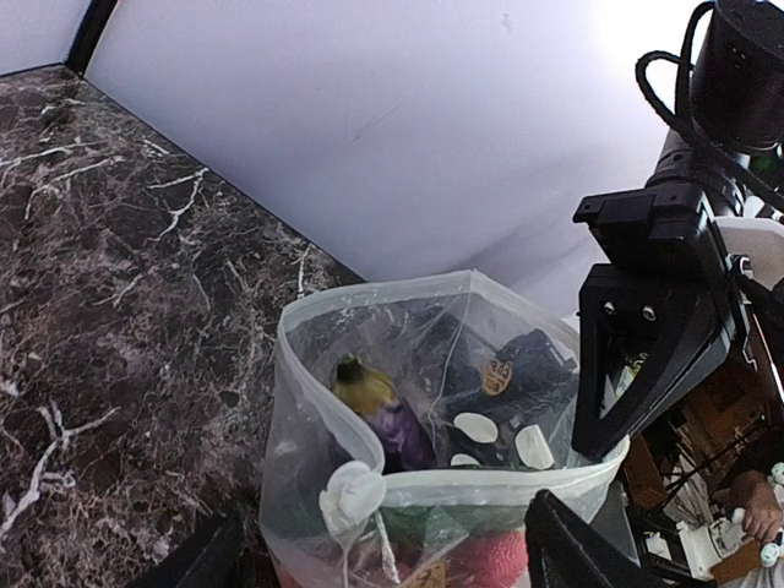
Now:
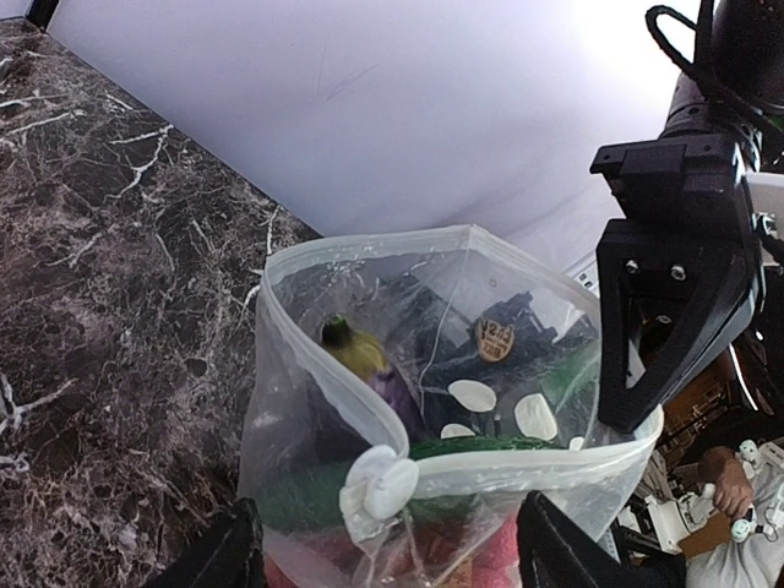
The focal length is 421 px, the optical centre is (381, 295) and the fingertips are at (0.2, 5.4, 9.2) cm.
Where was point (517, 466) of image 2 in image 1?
[475, 483]
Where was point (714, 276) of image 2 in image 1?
[680, 316]
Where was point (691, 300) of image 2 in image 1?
[659, 339]
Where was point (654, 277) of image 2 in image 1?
[632, 318]
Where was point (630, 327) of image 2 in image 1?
[608, 364]
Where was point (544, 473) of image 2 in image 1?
[501, 491]
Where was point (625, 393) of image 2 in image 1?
[596, 424]
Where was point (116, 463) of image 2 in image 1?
[154, 483]
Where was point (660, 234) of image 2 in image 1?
[635, 278]
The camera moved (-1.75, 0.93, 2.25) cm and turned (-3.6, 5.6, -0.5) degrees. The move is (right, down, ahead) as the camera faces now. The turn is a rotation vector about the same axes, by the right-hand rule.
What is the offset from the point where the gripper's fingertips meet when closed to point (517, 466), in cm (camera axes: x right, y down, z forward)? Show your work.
Match in image 1: (475, 483)
Lens distortion: noticeable, but triangulation still works here
Corrected for the turn = (475, 483) rotated by (3.6, -5.6, 0.5) degrees = (429, 450)
Parallax in x = 429 - 517 = -88 px
Pixels from centre = 429 - 381 = 48 px
Depth = (focal length * move right - pixels from centre * move ahead) / parallax = (421 * (-1.75) - 48 * 2.25) / (-88) = (-736.75 - 108) / (-88) = -844.75 / (-88) = 9.6 cm
Right of the camera ≈ 3.4 cm
Down from the camera ≈ 4.3 cm
From the fingertips = (right, down, depth) - fingertips = (3.4, 4.3, 9.6) - (0.2, 5.4, 9.2) = (3.2, -1.1, 0.4) cm
Is that point where the fingertips would close? maybe
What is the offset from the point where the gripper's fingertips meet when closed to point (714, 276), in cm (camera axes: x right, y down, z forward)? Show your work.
Match in image 1: (680, 316)
Lens distortion: too large to triangulate
Depth by eye ≈ 11.7 cm
Right of the camera ≈ 11.9 cm
Down from the camera ≈ -0.7 cm
From the fingertips = (right, down, depth) - fingertips = (11.9, -0.7, 11.7) - (0.2, 5.4, 9.2) = (11.7, -6.1, 2.5) cm
Is that point where the fingertips would close? no
